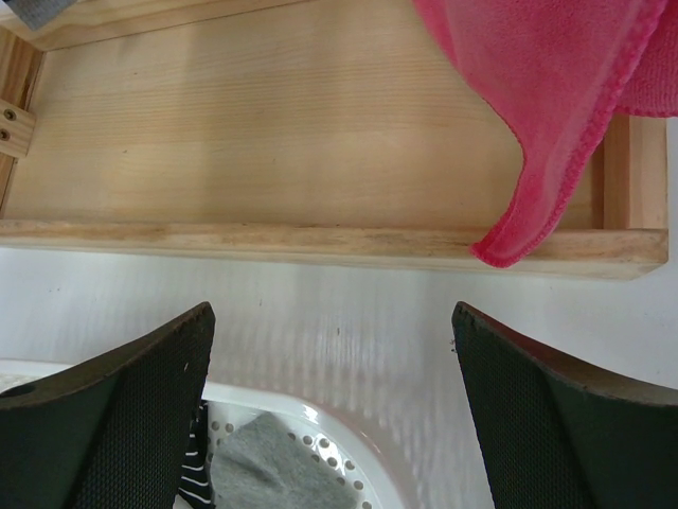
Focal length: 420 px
Q1. quick depth q: does the grey sock at [262, 469] need to go farther from the cam or closer to the cam to get to the red towel at [556, 64]?
A1. Closer

Q2. Say left or right: where is the gripper relative to the grey sock at [262, 469] in the picture?
A2. Right

Q3. Reply with right or left: which side of the red towel at [556, 64] is the grey sock at [262, 469] on in the image?
A3. Left

Q4. To put the grey sock at [262, 469] at the red towel at [556, 64], which way in the frame must it move? Answer with up or down.
A4. Up

